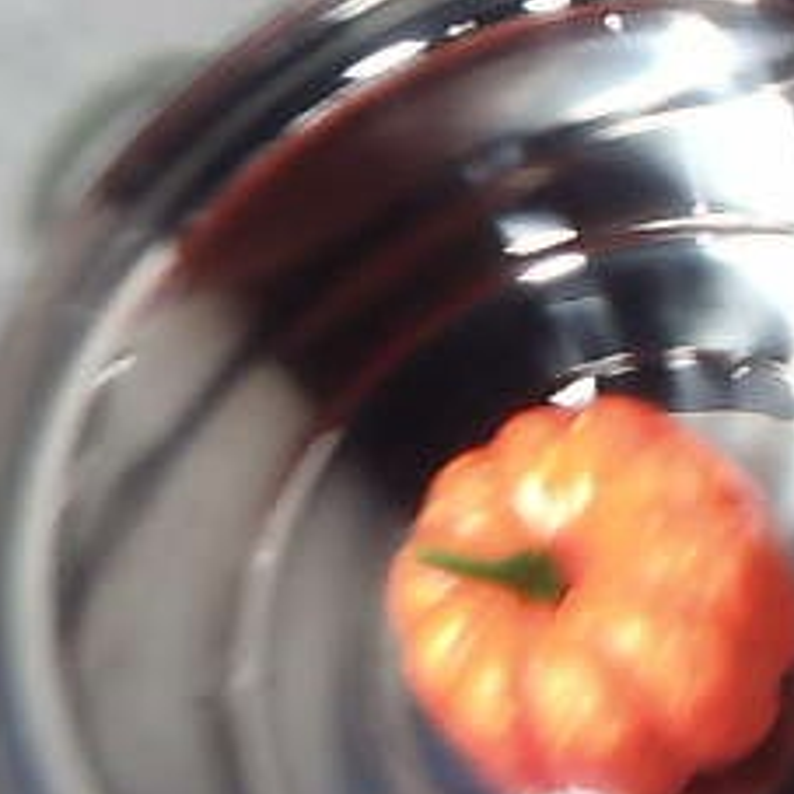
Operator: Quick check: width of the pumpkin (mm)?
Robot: 75
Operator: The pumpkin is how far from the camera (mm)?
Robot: 289
